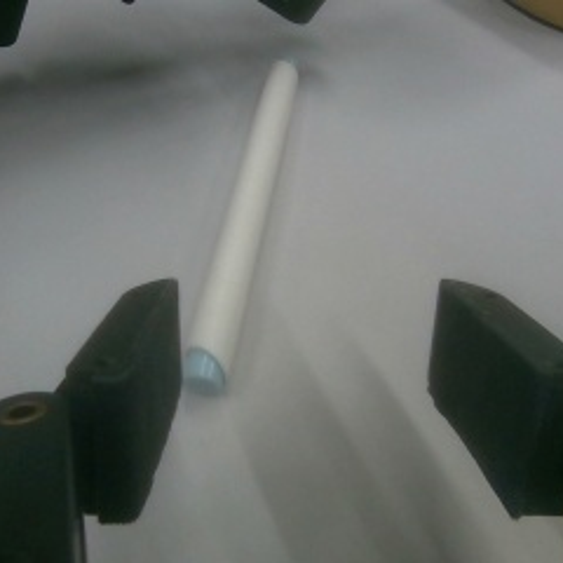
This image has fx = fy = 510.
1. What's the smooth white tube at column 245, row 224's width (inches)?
0.5 in.
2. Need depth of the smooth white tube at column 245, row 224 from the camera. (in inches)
6.1 in.
